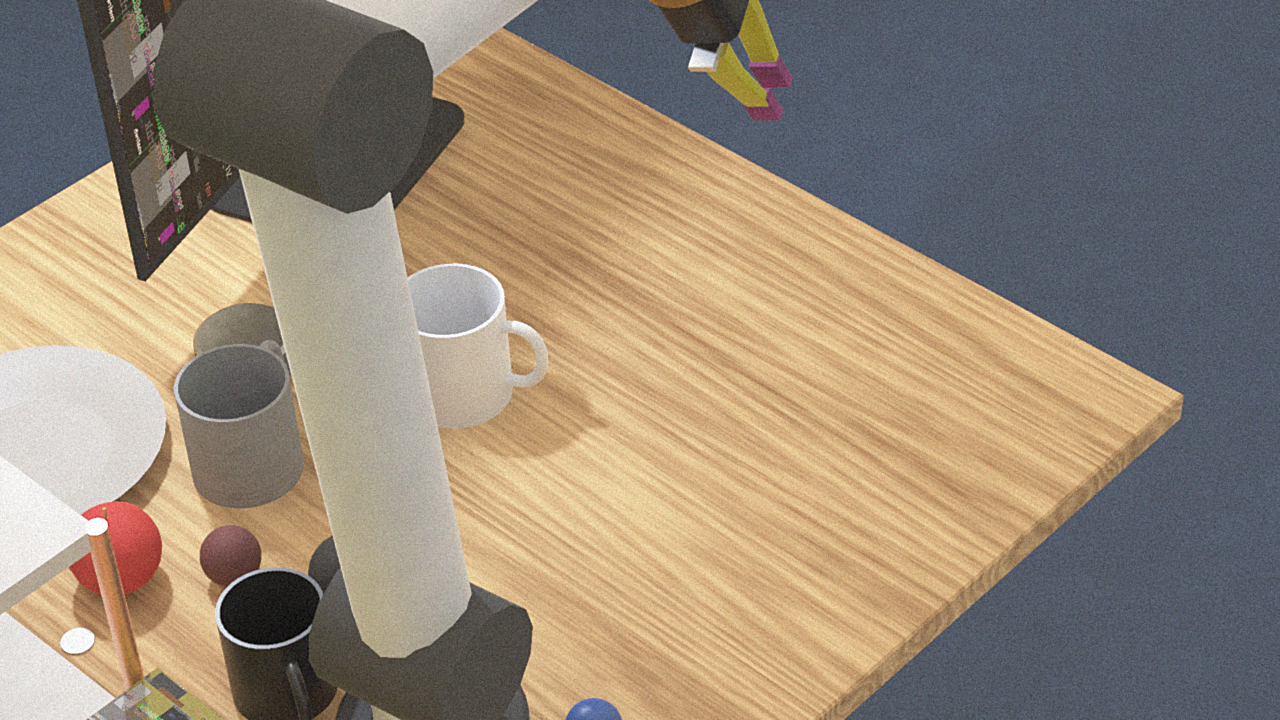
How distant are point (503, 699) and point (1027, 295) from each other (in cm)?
182.7

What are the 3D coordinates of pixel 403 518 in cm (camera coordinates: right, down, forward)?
(-15.1, 10.2, 171.4)

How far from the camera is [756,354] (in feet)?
7.37

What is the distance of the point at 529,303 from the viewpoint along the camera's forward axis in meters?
2.30

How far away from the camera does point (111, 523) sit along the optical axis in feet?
6.67

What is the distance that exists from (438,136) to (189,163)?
0.32 metres

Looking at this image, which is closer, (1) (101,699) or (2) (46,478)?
(1) (101,699)

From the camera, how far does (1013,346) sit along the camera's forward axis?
88.19 inches

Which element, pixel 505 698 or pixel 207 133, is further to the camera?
pixel 505 698

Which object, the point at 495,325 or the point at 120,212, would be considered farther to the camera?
the point at 120,212

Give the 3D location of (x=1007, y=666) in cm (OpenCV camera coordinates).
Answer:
(42.4, 35.4, 309.0)

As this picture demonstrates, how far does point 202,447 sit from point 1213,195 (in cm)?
199.5

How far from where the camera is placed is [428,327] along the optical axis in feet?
7.30

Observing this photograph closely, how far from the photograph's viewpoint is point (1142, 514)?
326.1 cm

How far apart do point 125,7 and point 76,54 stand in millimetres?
2059

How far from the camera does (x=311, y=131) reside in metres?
1.44

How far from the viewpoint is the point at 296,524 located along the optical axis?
211.7cm
